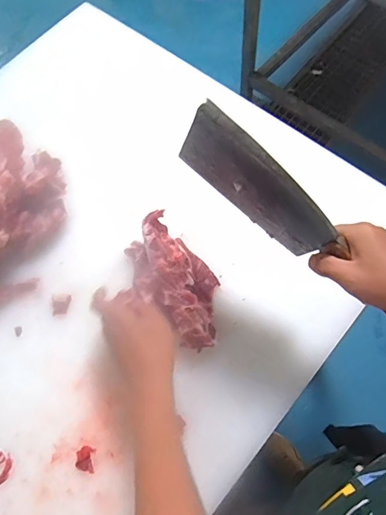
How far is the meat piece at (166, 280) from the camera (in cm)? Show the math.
Opposite edges: (132, 242), (213, 344)
Real size ≈ 18.2 cm
Size in the image = √((213 − 132)² + (344 − 242)²) = 130 px
Focal length ≈ 420 px
Depth = focal length × real size ÷ size in the image = 420 × 18.2 ÷ 130 = 58.8 cm
